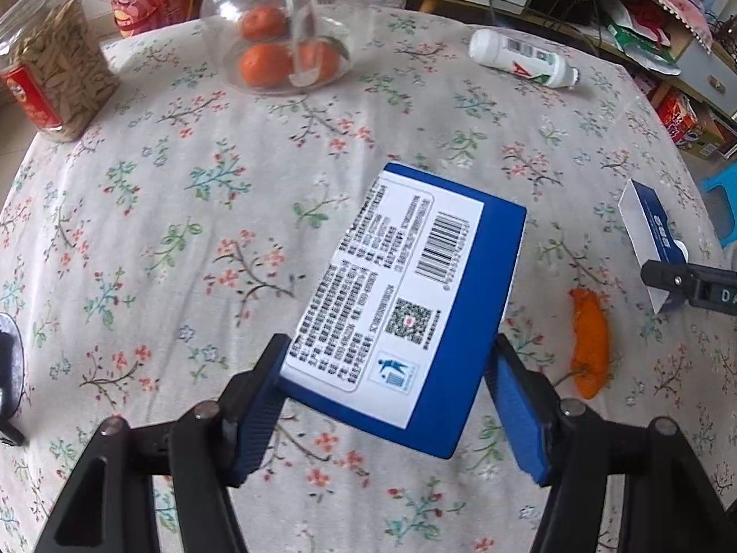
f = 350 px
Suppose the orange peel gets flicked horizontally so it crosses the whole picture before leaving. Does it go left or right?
left
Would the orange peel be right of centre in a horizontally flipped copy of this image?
no
